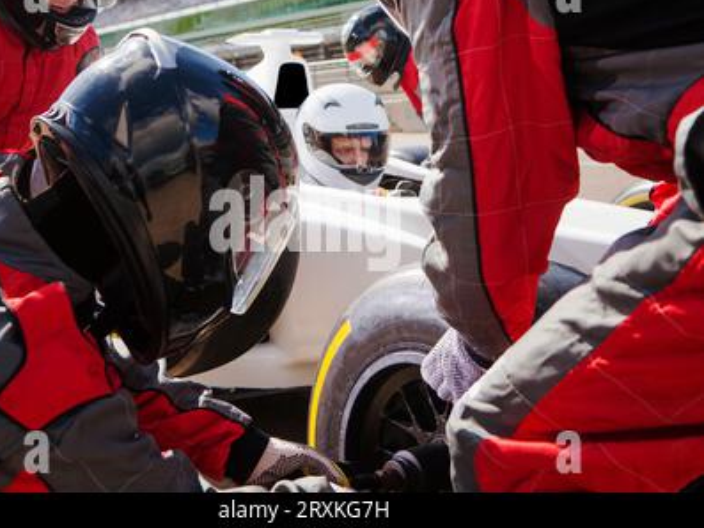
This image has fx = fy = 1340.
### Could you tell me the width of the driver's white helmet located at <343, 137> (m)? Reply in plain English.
Maybe 0.23 metres.

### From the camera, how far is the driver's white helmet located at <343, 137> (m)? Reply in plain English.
Its depth is about 2.87 metres.

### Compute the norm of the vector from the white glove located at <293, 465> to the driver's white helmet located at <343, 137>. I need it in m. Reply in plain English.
Close to 1.45 metres.

